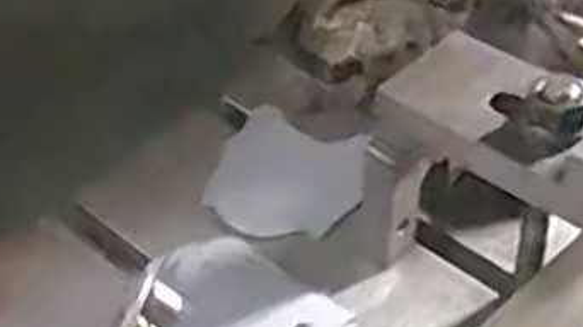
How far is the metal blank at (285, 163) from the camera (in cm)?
81.5
